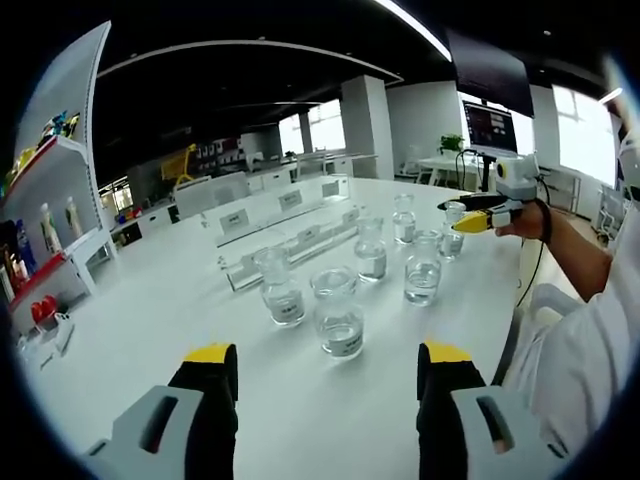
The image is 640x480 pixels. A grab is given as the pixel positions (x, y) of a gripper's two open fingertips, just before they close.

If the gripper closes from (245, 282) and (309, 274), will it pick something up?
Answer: Yes

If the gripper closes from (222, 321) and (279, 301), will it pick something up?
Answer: No

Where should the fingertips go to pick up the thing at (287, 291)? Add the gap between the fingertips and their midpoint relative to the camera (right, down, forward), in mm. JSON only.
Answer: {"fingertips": [[252, 286], [301, 271]], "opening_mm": 58, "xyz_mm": [-55, 38, 226]}

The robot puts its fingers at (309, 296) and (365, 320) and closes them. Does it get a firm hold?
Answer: Yes

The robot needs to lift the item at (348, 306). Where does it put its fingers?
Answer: [[303, 311], [370, 302]]

